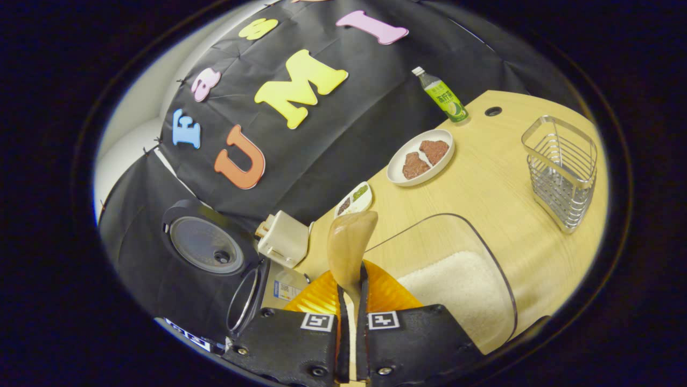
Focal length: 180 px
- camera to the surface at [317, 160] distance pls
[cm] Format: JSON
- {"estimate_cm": 72.6}
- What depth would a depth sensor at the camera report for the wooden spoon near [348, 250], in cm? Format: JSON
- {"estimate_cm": 9.7}
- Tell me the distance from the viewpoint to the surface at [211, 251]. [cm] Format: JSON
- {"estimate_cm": 31.2}
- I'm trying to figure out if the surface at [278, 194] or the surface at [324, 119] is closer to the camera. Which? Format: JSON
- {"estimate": "surface at [324, 119]"}
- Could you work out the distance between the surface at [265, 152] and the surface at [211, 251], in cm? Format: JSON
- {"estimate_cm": 56.4}
